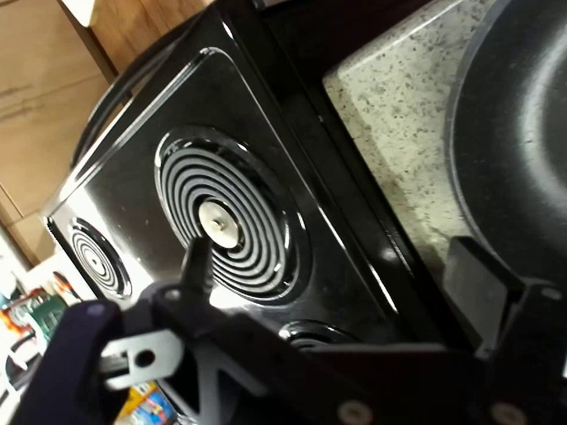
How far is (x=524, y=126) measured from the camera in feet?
0.98

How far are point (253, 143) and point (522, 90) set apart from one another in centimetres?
21.6

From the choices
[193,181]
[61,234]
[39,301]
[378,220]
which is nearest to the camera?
[378,220]

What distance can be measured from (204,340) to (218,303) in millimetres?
515

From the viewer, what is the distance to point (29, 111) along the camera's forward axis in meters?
1.69

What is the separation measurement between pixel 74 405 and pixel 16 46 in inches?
82.00

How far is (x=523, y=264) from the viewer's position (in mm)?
306

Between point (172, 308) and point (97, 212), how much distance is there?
2.179ft

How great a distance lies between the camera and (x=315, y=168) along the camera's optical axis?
37.0cm

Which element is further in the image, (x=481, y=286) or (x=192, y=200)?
(x=192, y=200)

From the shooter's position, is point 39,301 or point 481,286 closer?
point 481,286

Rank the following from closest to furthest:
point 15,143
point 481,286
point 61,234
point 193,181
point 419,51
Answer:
point 481,286, point 419,51, point 193,181, point 61,234, point 15,143

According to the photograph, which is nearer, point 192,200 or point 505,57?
point 505,57

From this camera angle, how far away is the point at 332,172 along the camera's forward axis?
1.251 ft

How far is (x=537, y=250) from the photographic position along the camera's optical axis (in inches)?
12.19

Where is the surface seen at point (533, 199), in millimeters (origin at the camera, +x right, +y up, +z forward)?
(171, 9, 311)

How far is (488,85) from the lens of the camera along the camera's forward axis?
10.66 inches

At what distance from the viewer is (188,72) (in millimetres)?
410

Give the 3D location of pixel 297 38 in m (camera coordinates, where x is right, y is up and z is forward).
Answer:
(0.012, 0.155, 0.386)

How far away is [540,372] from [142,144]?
50.5cm

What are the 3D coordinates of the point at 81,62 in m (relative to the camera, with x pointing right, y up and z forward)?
(-0.916, 0.679, 1.902)

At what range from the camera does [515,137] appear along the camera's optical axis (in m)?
0.30

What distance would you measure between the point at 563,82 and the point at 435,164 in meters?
0.11
